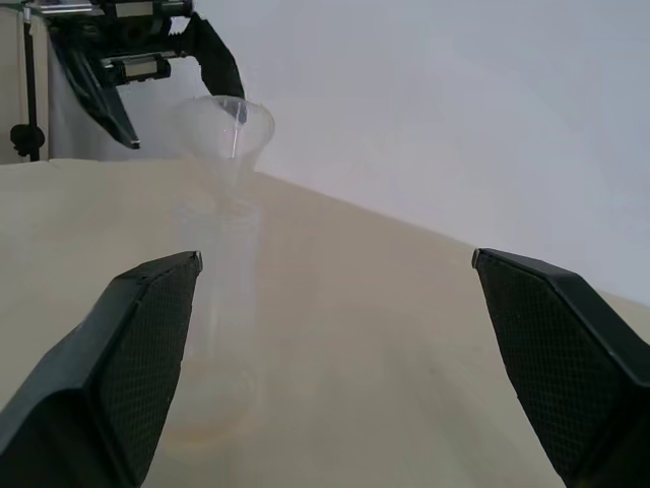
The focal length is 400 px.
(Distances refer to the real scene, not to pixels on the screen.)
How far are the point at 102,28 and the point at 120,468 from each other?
0.244m

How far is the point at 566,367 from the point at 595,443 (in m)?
0.011

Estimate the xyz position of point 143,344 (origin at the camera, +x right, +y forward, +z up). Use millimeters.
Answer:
(-30, 68, -17)

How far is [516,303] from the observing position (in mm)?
81

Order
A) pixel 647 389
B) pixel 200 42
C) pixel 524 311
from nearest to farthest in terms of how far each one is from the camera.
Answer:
pixel 647 389, pixel 524 311, pixel 200 42

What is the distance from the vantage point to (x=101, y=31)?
226 millimetres

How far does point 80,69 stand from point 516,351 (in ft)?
0.799

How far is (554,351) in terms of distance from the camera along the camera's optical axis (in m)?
0.069

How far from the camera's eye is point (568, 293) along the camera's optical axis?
0.226 feet

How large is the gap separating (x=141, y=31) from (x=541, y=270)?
0.261 metres

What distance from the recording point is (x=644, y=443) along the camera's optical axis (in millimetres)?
55

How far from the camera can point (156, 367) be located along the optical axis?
0.239 ft

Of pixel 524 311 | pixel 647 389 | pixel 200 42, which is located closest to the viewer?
pixel 647 389

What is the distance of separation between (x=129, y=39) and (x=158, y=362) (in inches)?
9.13

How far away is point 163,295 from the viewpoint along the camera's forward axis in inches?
3.00

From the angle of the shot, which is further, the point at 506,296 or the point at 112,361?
the point at 506,296

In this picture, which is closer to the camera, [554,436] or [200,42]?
[554,436]

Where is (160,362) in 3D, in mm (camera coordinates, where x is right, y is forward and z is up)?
(-30, 75, -22)

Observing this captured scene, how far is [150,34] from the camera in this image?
0.244m

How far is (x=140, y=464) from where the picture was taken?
68mm

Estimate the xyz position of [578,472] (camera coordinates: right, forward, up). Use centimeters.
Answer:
(4.2, 6.4, -3.7)

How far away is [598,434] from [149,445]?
7.4 cm

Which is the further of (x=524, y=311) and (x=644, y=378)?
(x=524, y=311)
